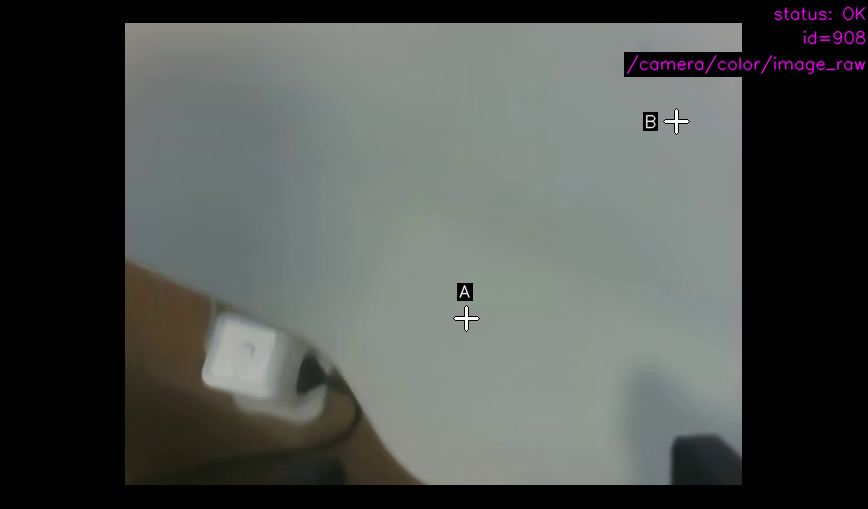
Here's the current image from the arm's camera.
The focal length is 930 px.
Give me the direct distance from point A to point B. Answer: Roughly 9.9cm.
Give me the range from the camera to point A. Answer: 31.3cm from the camera.
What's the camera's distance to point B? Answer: The camera is 32.0cm from point B.
